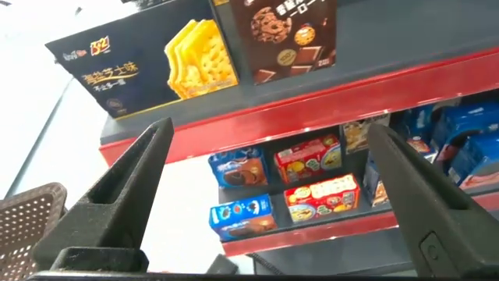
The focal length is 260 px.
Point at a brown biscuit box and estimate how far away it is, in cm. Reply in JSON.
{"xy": [286, 27], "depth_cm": 21.1}
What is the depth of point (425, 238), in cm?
8.4
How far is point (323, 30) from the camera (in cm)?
21.5
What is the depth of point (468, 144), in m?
0.494
